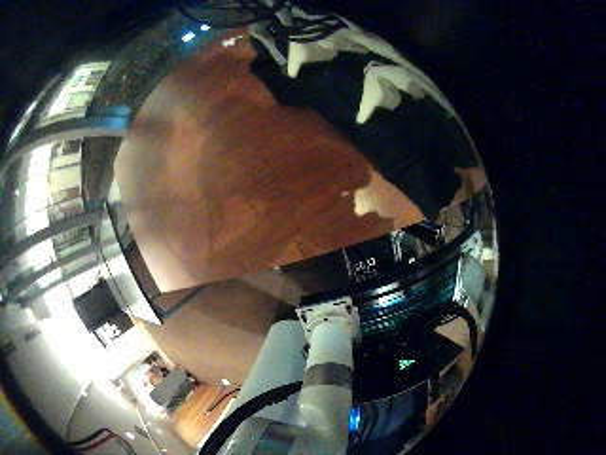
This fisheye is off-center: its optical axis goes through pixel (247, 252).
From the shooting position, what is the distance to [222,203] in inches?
9.84

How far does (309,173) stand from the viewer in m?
0.174

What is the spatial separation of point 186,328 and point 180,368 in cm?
386.3

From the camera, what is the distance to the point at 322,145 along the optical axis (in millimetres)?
151

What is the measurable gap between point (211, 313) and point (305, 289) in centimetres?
122.5

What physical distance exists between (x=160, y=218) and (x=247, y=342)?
1.771 metres

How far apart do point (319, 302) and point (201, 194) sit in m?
0.340

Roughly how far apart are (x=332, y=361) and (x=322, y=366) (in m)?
0.019

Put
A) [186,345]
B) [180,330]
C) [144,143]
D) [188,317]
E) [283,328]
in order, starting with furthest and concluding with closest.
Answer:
[186,345]
[180,330]
[188,317]
[283,328]
[144,143]

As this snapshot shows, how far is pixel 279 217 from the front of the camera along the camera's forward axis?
8.47 inches

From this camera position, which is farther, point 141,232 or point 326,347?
point 141,232

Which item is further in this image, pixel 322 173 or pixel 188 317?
pixel 188 317

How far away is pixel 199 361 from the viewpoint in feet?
8.947

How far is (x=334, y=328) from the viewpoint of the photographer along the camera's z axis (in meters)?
0.247

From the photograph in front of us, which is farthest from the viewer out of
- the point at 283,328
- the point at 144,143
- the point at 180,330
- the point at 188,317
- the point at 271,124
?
the point at 180,330

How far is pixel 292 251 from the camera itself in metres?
0.225

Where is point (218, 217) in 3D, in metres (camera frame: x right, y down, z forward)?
(-0.053, -0.067, 0.263)

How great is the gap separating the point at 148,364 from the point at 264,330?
294.12 inches

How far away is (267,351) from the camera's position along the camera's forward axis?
34.18 inches

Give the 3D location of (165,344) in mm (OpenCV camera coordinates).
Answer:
(-2504, 2859, 3542)

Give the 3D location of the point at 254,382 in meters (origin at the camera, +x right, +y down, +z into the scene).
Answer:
(0.051, 0.799, 0.675)

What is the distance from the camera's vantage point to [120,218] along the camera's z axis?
1344mm

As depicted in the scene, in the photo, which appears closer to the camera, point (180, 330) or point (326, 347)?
point (326, 347)
